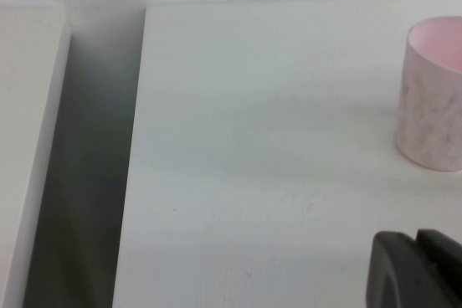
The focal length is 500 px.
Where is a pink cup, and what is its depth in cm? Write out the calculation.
Pixel: (441, 92)
Endpoints: (438, 17), (438, 170)
Size in pixels = 170 - 17 = 153 px
Real size: about 10.3 cm
Distance from the camera = focal length * real size / size in pixels = 500 * 10.3 / 153 = 33.7 cm
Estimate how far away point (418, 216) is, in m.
0.322
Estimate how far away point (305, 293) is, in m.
0.279
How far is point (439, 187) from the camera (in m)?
0.341
